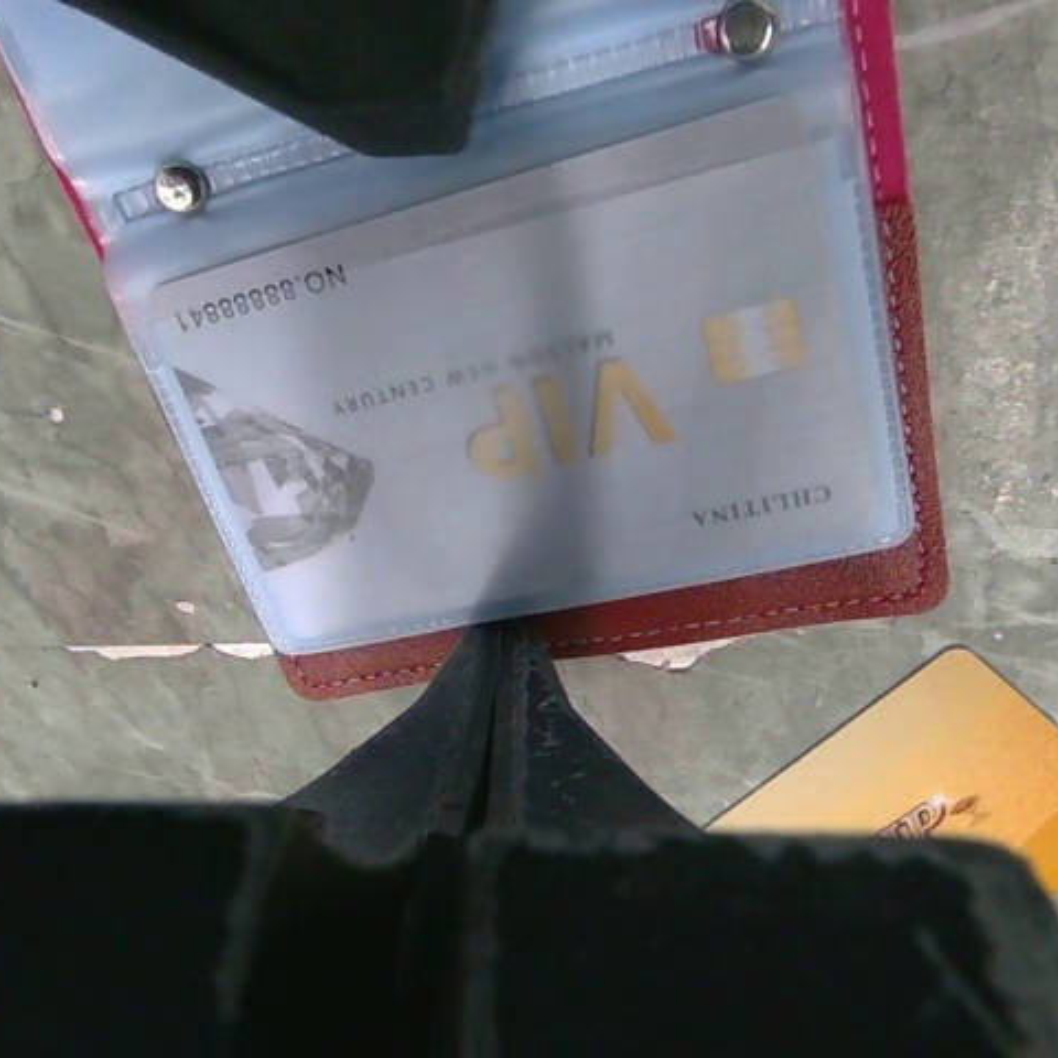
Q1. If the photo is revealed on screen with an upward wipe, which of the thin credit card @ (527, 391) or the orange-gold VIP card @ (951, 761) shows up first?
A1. the orange-gold VIP card

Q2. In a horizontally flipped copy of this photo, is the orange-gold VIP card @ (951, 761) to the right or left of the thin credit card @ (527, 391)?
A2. left

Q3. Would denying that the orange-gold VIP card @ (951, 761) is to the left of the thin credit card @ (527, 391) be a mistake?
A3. no

